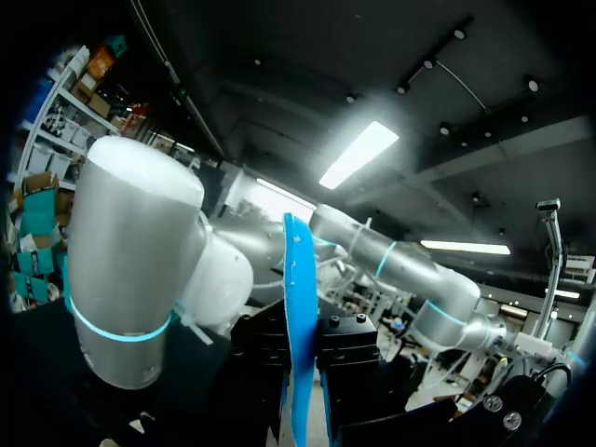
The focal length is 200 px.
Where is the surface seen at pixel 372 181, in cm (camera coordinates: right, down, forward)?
(130.6, -90.4, 347.8)

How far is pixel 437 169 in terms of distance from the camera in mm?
1985

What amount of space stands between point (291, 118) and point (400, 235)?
3924 millimetres

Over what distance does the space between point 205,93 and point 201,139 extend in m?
1.891

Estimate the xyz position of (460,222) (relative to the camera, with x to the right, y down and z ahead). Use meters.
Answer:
(2.952, -0.133, 2.842)

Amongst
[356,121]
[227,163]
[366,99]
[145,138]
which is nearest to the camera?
[366,99]

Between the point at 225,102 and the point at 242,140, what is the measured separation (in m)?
1.260

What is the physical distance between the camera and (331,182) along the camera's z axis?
9.902ft

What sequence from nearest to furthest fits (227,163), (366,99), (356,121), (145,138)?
1. (366,99)
2. (356,121)
3. (145,138)
4. (227,163)

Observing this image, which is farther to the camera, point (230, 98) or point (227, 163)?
point (227, 163)

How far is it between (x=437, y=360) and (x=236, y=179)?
5996 mm

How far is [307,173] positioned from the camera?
4.416 metres

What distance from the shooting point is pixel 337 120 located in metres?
2.489

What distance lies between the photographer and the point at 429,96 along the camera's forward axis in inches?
54.08

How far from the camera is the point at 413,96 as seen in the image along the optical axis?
1500 mm

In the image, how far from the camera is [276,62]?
1854mm

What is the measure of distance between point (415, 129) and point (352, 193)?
7.823 feet

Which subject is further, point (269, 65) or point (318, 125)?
point (318, 125)

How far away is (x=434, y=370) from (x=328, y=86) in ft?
15.089

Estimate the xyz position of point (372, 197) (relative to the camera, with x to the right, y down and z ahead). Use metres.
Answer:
(1.371, -0.617, 3.698)

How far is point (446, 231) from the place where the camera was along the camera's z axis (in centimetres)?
356.0

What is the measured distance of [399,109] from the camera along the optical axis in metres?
1.787

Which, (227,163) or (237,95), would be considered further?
(227,163)
